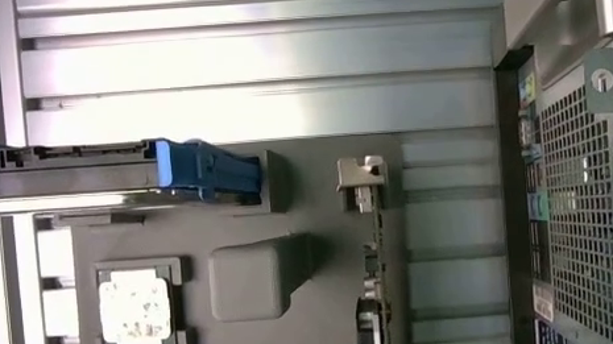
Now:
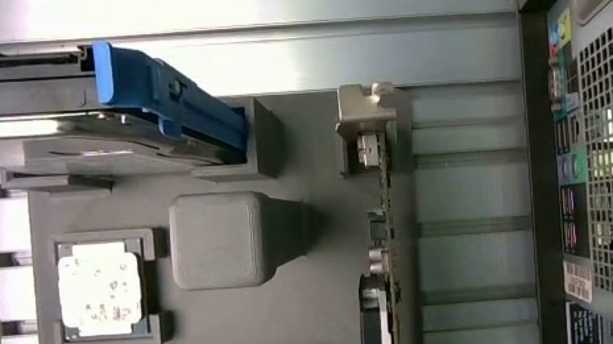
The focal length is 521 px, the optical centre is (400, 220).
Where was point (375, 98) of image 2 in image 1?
[367, 168]
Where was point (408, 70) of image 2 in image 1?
[398, 118]
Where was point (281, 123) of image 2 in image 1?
[289, 164]
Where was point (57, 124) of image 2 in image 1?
[123, 198]
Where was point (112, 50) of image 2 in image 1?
[170, 147]
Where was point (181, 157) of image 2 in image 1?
[209, 205]
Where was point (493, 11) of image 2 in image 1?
[472, 66]
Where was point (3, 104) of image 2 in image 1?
[84, 184]
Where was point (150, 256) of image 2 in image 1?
[178, 281]
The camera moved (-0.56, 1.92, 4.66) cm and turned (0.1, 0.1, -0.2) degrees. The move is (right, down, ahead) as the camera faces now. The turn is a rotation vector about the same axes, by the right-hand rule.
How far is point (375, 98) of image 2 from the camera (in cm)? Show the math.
Match in image 1: (367, 168)
Lens distortion: small
Corrected for the turn = (367, 168) rotated by (-0.1, -0.1, 0.2) degrees = (366, 169)
Shift in y = 169 - 98 = 71 px
Pixels from centre = 169 - 220 = -51 px
Depth = (focal length * move down - pixels from centre * move ahead) / shift = (521 * 1.92 - (-51) * 4.66) / 71 = (1000.32 - (-237.66)) / 71 = 1237.98 / 71 = 17.4 cm
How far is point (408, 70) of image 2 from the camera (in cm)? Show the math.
Match in image 1: (398, 118)
Lens distortion: small
Corrected for the turn = (398, 118) rotated by (-0.1, -0.1, 0.2) degrees = (397, 119)
Shift in y = 119 - 70 = 49 px
Pixels from centre = 119 - 220 = -101 px
Depth = (focal length * move down - pixels from centre * move ahead) / shift = (521 * 1.92 - (-101) * 4.66) / 49 = (1000.32 - (-470.66)) / 49 = 1470.98 / 49 = 30.0 cm
